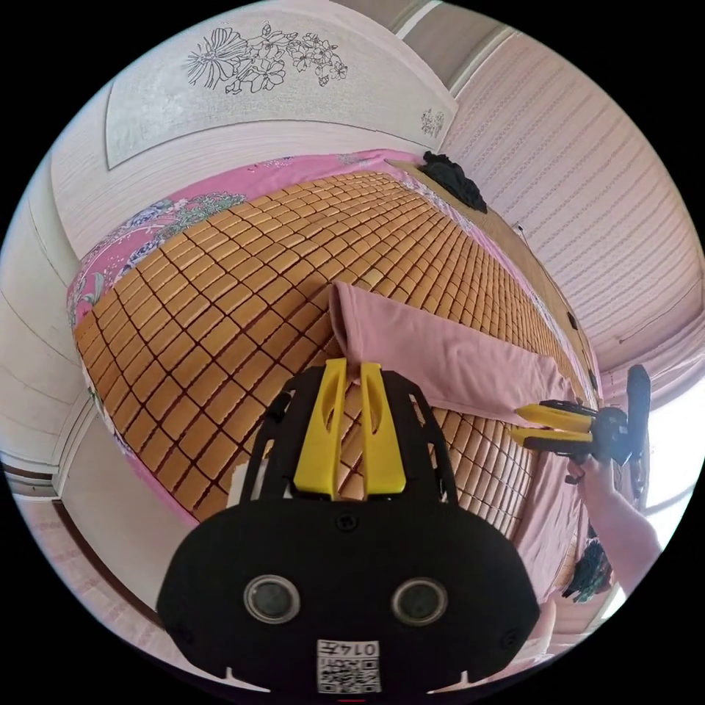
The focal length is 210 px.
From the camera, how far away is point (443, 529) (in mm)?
42

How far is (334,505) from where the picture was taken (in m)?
0.050

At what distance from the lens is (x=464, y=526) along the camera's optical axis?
1.66 inches

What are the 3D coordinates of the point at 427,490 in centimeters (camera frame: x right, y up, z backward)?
(2.4, -4.3, -5.8)

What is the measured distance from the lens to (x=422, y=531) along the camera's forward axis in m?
0.042

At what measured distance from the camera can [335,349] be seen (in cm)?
22.5

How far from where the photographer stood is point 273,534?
4.1cm

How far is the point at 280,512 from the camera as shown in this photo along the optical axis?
0.047 metres

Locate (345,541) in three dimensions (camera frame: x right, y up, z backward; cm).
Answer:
(-0.2, -4.7, -4.1)

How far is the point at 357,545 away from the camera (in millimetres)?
40

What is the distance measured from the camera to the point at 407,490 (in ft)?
0.193
